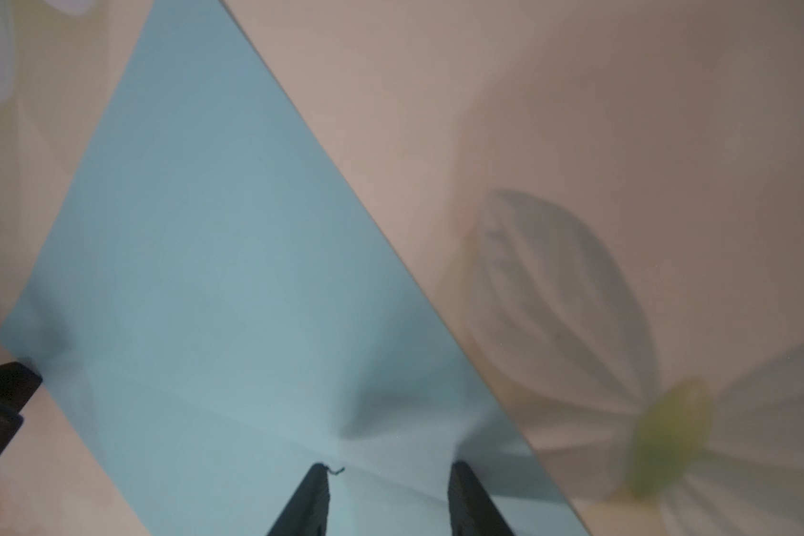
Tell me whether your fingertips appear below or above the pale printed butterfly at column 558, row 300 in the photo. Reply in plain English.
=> The fingertips appear below the pale printed butterfly at column 558, row 300 in the photo.
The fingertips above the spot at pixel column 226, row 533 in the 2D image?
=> Yes.
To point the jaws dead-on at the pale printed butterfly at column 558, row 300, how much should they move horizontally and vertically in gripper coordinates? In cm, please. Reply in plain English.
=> Aligning the claw with the pale printed butterfly at column 558, row 300 in the gripper's frame takes 4.2 centimeters to the right and 5.0 centimeters up.
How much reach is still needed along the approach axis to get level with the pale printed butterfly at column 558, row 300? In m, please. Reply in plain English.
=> The forward distance from the fingertips along the gripper's pointing direction to the pale printed butterfly at column 558, row 300 is 0.009 meters.
